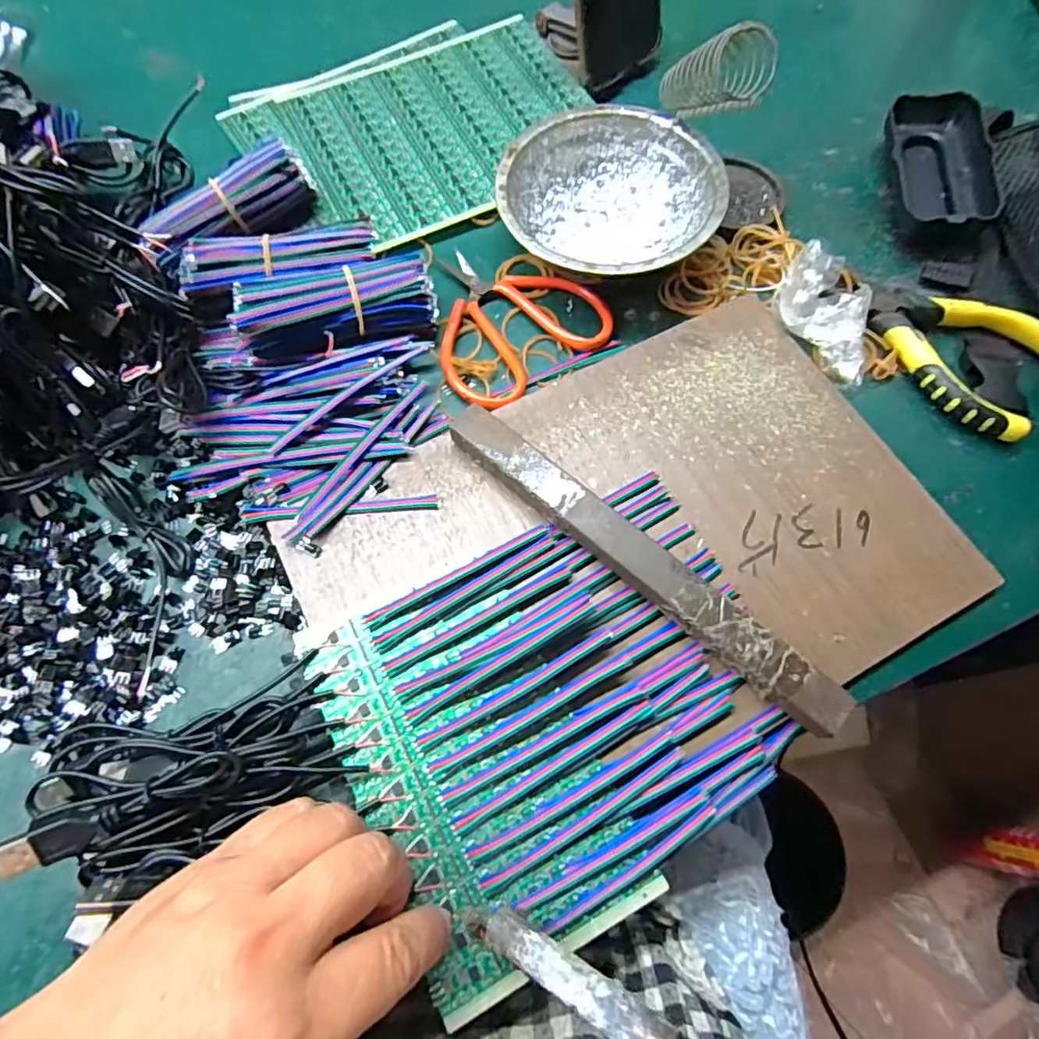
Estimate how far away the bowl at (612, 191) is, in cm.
33.9
